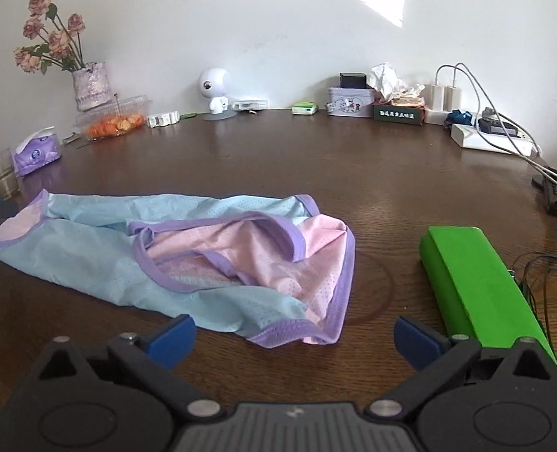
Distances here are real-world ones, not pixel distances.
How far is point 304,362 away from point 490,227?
9.14 inches

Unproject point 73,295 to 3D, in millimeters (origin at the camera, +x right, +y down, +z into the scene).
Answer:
(-188, 60, 233)

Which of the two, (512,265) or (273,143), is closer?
(512,265)

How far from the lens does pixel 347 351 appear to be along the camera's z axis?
17.1 centimetres

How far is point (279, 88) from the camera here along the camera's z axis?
2.451ft

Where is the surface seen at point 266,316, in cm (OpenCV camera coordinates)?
(-0.7, 5.3, 17.6)

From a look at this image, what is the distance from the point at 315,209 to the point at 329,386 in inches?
6.19

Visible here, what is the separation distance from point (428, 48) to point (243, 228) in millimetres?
623

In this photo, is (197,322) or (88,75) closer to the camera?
(197,322)

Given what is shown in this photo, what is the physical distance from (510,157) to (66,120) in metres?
1.58

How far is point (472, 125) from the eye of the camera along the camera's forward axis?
506 millimetres

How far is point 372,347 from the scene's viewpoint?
6.70 inches

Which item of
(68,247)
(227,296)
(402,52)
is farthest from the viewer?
(402,52)

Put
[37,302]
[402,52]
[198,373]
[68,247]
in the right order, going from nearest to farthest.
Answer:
1. [198,373]
2. [37,302]
3. [68,247]
4. [402,52]

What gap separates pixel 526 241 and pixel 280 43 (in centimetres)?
68.9

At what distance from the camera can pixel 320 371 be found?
16.1 centimetres

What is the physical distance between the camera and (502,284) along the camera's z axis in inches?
6.22

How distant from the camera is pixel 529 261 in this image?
0.21 metres

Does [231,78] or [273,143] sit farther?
[231,78]

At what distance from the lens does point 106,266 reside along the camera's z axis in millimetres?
247

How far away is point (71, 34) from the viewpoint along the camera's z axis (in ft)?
2.16

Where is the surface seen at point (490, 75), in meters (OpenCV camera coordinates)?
(0.479, -0.360, 0.529)

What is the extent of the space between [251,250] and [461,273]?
154mm
